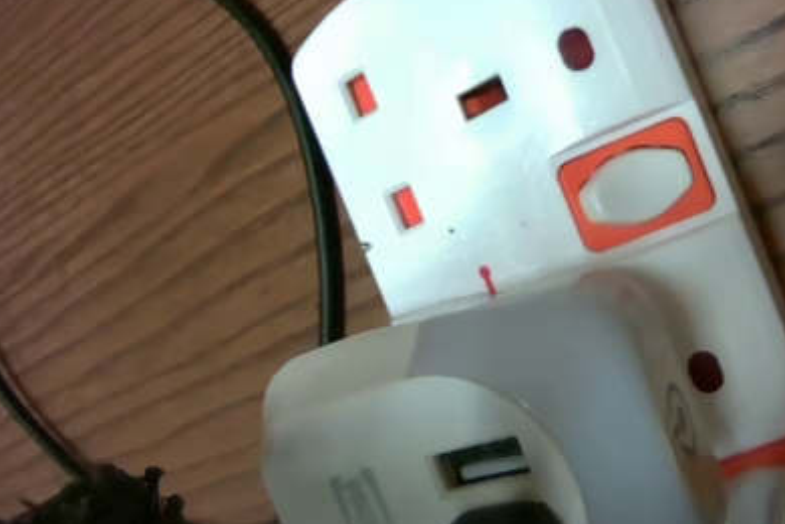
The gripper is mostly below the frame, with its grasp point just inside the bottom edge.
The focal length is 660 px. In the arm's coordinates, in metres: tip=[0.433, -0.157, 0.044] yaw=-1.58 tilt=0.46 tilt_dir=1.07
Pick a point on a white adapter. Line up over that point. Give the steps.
White adapter: pixel (445, 414)
Where the gripper would land: (475, 506)
Error right in the image ~ -0.001 m
Error up in the image ~ 0.018 m
Image right, in the arm's axes = (cos(yaw), sin(yaw)) = (cos(-1.58), sin(-1.58)) = (-0.009, -1.000)
Image up, in the arm's axes = (-sin(yaw), cos(yaw)) = (1.000, -0.009)
Move = error right * image right + error up * image up = -0.001 * (-0.009, -1.000) + 0.018 * (1.000, -0.009) = (0.018, 0.001) m
New position = tip + move = (0.433, -0.157) + (0.018, 0.001) = (0.451, -0.156) m
Distance to move = sqrt(0.018**2 + 0.001**2) = 0.018 m
Lined up to begin with (within 0.02 m)? 0.018 < 0.02, so yes
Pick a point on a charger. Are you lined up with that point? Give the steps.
Charger: pixel (624, 412)
Where the gripper would land: (475, 506)
Error right in the image ~ 0.021 m
Error up in the image ~ 0.021 m
Image right, in the arm's axes = (cos(yaw), sin(yaw)) = (cos(-1.58), sin(-1.58)) = (-0.009, -1.000)
Image up, in the arm's axes = (-sin(yaw), cos(yaw)) = (1.000, -0.009)
Move = error right * image right + error up * image up = 0.021 * (-0.009, -1.000) + 0.021 * (1.000, -0.009) = (0.021, -0.021) m
New position = tip + move = (0.433, -0.157) + (0.021, -0.021) = (0.454, -0.178) m
Distance to move = sqrt(0.021**2 + (-0.021)**2) = 0.030 m
Lined up (within 0.02 m)? 0.030 >= 0.02, so no
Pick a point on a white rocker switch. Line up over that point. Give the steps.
White rocker switch: pixel (639, 184)
Where the gripper would land: (475, 506)
Error right in the image ~ 0.016 m
Error up in the image ~ 0.045 m
Image right, in the arm's axes = (cos(yaw), sin(yaw)) = (cos(-1.58), sin(-1.58)) = (-0.009, -1.000)
Image up, in the arm's axes = (-sin(yaw), cos(yaw)) = (1.000, -0.009)
Move = error right * image right + error up * image up = 0.016 * (-0.009, -1.000) + 0.045 * (1.000, -0.009) = (0.045, -0.016) m
New position = tip + move = (0.433, -0.157) + (0.045, -0.016) = (0.478, -0.173) m
Distance to move = sqrt(0.045**2 + (-0.016)**2) = 0.048 m
Lined up to begin with (within 0.02 m)? 0.048 >= 0.02, so no
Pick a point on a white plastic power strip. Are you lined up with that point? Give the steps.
White plastic power strip: pixel (504, 132)
Where the gripper would land: (475, 506)
Error right in the image ~ -0.006 m (as if seen from straight overhead; perspective puts the point's pixel right of the landing spot)
Error up in the image ~ 0.053 m
Image right, in the arm's axes = (cos(yaw), sin(yaw)) = (cos(-1.58), sin(-1.58)) = (-0.009, -1.000)
Image up, in the arm's axes = (-sin(yaw), cos(yaw)) = (1.000, -0.009)
Move = error right * image right + error up * image up = -0.006 * (-0.009, -1.000) + 0.053 * (1.000, -0.009) = (0.053, 0.006) m
New position = tip + move = (0.433, -0.157) + (0.053, 0.006) = (0.486, -0.151) m
Distance to move = sqrt(0.053**2 + 0.006**2) = 0.053 m
Lined up (within 0.02 m)? 0.053 >= 0.02, so no
